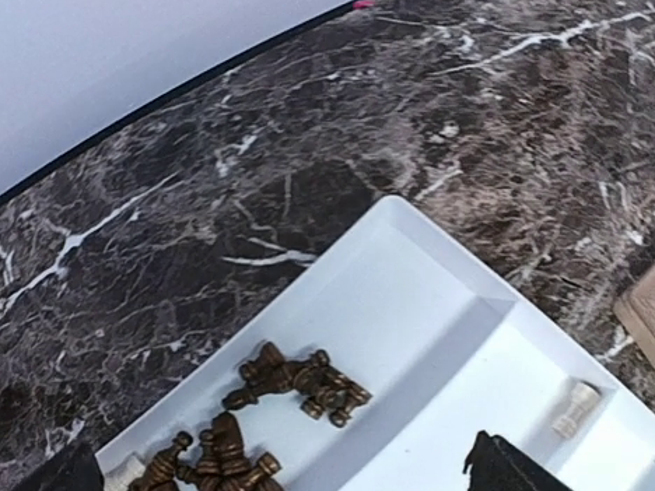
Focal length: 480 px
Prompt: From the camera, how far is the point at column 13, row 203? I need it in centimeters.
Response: 36.9cm

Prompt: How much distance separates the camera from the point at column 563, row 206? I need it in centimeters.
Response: 31.8cm

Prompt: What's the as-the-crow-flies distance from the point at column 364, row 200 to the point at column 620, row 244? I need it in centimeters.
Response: 19.0cm

